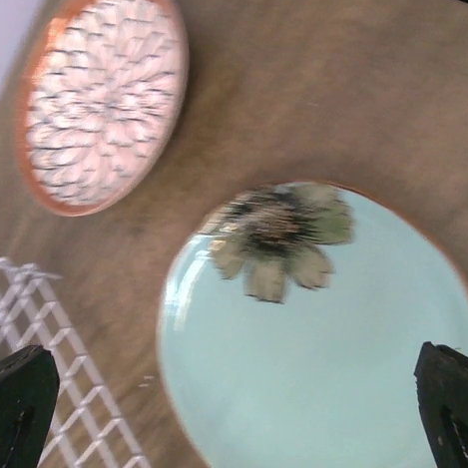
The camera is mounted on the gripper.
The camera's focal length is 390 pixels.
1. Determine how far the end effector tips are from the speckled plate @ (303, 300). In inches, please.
6.1 inches.
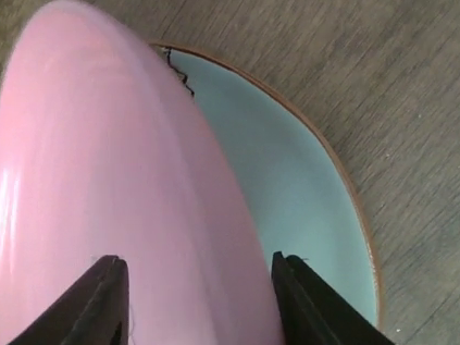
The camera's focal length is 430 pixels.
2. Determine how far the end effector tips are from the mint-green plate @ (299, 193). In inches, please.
3.1 inches.
